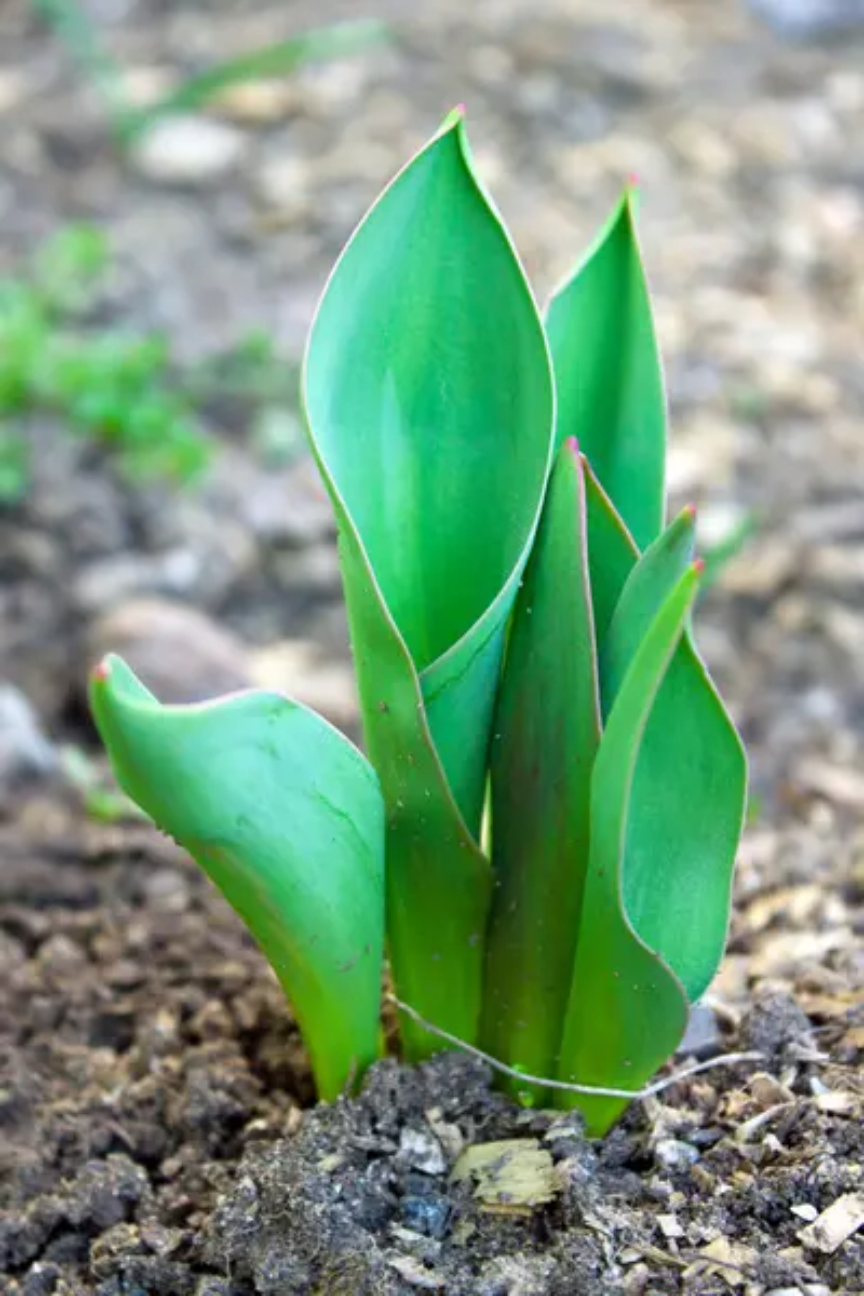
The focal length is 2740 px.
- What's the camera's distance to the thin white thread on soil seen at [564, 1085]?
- Somewhere near 373 millimeters.
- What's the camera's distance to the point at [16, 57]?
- Somewhere near 859 millimeters.
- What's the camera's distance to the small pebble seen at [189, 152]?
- Somewhere near 813 millimeters.
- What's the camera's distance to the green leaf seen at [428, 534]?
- Somewhere near 375 millimeters.
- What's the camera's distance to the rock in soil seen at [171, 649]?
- Somewhere near 571 millimeters.
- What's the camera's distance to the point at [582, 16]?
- Somewhere near 912 millimeters.
